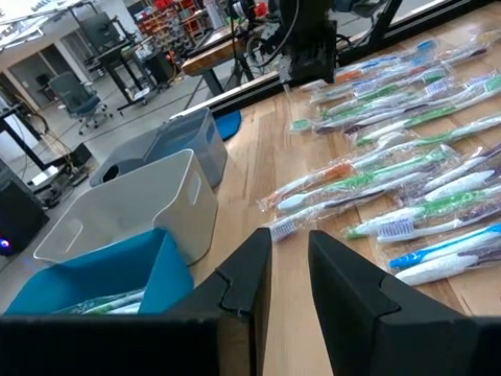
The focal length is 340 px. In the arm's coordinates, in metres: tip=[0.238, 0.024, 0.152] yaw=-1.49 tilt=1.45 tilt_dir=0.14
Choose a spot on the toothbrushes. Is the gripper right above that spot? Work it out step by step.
Toothbrushes: at (449, 178)
Going straight down, the gripper lands: below the image
Offset right in the image ≈ 0.120 m
Offset up in the image ≈ 0.197 m
Image right, in the arm's axes = (cos(yaw), sin(yaw)) = (cos(-1.49), sin(-1.49)) = (0.081, -0.997)
Image up, in the arm's axes = (-sin(yaw), cos(yaw)) = (0.997, 0.081)
Move = offset right · image right + offset up · image up = 0.120 · (0.081, -0.997) + 0.197 · (0.997, 0.081) = (0.206, -0.104) m
Goal = tip + move = (0.238, 0.024) + (0.206, -0.104) = (0.444, -0.080) m
Length of the move = √(0.206² + (-0.104)²) = 0.231 m
Lined up (within 0.02 m)? 0.231 ≥ 0.02, so no
